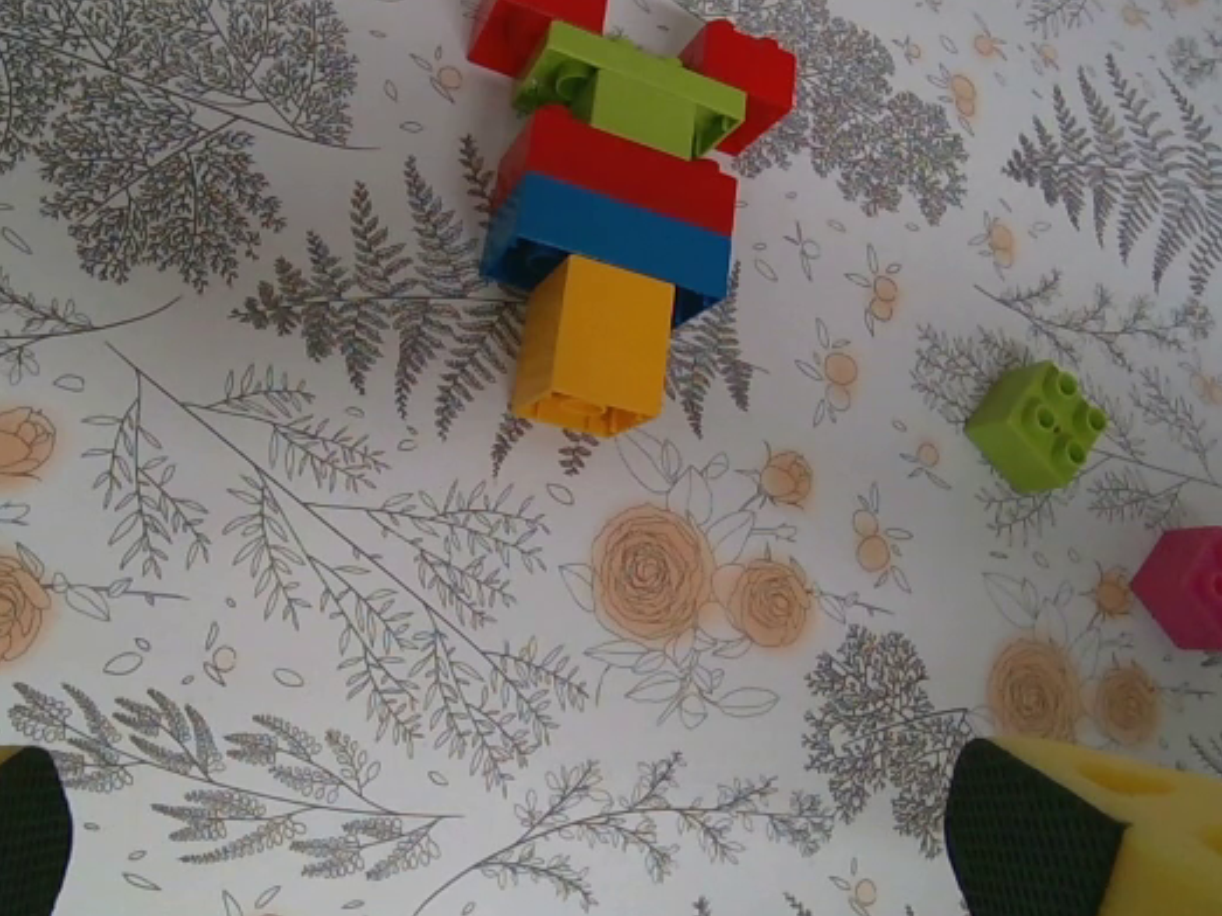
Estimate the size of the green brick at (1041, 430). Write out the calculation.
Actual size ≈ 3.8 cm
Opposite edges: (998, 382), (1077, 470)
Size in the image = √((1077 − 998)² + (470 − 382)²) = 118 px
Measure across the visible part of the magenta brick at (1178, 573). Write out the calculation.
Actual size ≈ 4.1 cm
Opposite edges: (1178, 531), (1178, 646)
Size in the image = 646 − 531 = 115 px
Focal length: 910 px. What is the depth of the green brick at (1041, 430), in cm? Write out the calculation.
Distance from the camera = focal length × actual size ÷ size in the image = 910 × 3.8 ÷ 118 = 29.3 cm
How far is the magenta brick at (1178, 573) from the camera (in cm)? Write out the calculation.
Distance from the camera = focal length × actual size ÷ size in the image = 910 × 4.1 ÷ 115 = 32.4 cm
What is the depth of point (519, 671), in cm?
25.0
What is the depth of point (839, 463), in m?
0.294
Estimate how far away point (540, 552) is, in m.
0.258
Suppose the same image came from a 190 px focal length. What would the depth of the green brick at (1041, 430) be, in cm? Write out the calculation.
Distance from the camera = focal length × actual size ÷ size in the image = 190 × 3.8 ÷ 118 = 6.1 cm
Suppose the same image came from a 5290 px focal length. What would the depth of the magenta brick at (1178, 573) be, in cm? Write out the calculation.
Distance from the camera = focal length × actual size ÷ size in the image = 5290 × 4.1 ÷ 115 = 188.6 cm
